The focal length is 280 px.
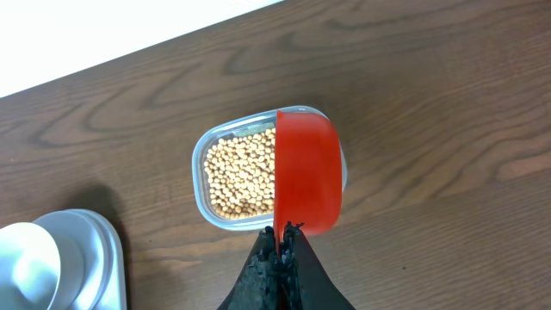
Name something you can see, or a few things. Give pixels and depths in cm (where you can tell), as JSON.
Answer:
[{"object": "clear tub", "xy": [198, 194]}, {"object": "beans", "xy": [241, 177], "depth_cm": 31.5}, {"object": "red scoop", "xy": [309, 177]}]

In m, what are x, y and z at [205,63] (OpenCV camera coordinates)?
(-0.105, -0.140, 0.433)

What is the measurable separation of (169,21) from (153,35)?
3.9cm

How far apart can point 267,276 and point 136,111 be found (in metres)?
0.42

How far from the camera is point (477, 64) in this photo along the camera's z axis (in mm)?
369

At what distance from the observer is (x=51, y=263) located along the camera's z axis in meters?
0.33

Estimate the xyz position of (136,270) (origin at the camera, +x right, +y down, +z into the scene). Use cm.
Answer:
(-17.5, 15.0, 35.5)

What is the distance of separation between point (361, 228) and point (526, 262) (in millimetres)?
170

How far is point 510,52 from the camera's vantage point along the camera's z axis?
366mm

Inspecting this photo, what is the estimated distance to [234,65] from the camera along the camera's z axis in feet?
1.39

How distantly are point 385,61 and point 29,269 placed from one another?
53.0cm

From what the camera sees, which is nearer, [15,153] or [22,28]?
[22,28]

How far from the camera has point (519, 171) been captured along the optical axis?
320mm

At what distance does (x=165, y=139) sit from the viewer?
1.327 ft

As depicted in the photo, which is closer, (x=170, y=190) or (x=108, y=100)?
(x=170, y=190)

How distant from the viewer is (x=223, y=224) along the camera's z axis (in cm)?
28.6

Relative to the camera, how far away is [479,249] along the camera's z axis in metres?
0.30
